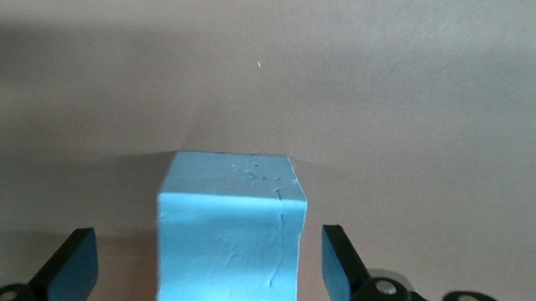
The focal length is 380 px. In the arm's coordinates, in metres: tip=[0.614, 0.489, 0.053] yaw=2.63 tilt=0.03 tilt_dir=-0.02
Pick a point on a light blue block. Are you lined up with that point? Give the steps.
Light blue block: pixel (230, 208)
Spot straight below the gripper: (209, 233)
Offset right in the image ≈ 0.010 m
Offset up in the image ≈ 0.015 m
Image right, in the arm's axes = (cos(yaw), sin(yaw)) = (cos(2.63), sin(2.63)) = (-0.872, 0.490)
Image up, in the arm's axes = (-sin(yaw), cos(yaw)) = (-0.490, -0.872)
Move = offset right × image right + offset up × image up = 0.010 × (-0.872, 0.490) + 0.015 × (-0.490, -0.872) = (-0.016, -0.008) m
Target = tip + move = (0.614, 0.489) + (-0.016, -0.008) = (0.598, 0.481) m
Length of the move = √((-0.016)² + (-0.008)²) = 0.018 m
Lined up (within 0.02 m)? 0.018 < 0.02, so yes
